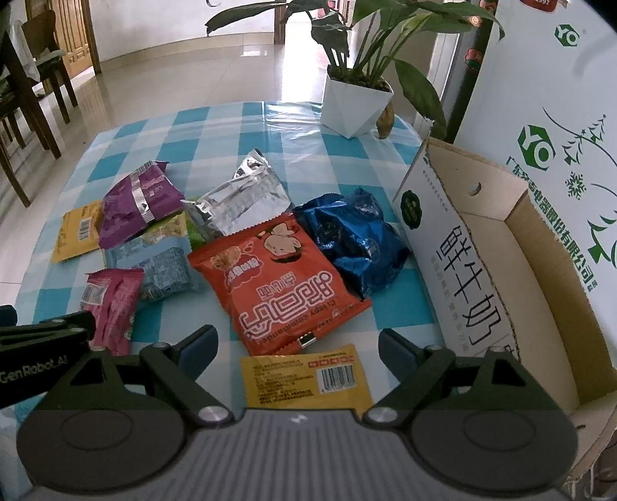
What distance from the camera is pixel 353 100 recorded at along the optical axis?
0.318 meters

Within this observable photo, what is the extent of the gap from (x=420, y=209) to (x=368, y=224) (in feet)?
0.214

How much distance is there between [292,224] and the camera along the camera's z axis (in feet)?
0.722

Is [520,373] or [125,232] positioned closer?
[520,373]

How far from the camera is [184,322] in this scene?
0.667 ft

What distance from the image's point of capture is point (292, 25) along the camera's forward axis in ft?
6.544

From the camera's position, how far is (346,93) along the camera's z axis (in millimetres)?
312

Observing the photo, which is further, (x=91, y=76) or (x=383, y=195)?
(x=91, y=76)

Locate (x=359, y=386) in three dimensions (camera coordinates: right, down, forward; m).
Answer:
(0.039, 0.081, 0.175)

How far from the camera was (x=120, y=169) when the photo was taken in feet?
1.040

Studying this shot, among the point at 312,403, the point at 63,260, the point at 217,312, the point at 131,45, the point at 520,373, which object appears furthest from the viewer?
the point at 131,45

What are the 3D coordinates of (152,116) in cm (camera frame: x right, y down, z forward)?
(-67.0, -66.6, 104.1)

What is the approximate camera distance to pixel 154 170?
0.254 m

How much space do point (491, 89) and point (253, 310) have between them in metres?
0.469

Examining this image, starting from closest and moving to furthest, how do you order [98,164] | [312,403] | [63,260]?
[312,403] → [63,260] → [98,164]

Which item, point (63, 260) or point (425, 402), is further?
point (63, 260)

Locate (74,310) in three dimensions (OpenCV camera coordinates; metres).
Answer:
(-0.209, 0.043, 0.201)

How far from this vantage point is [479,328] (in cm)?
16.2

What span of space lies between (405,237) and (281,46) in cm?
243.7

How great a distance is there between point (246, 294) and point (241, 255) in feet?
0.095

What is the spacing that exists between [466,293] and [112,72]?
291.4cm

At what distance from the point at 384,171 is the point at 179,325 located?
0.291 meters

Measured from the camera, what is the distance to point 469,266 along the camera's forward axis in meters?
0.176
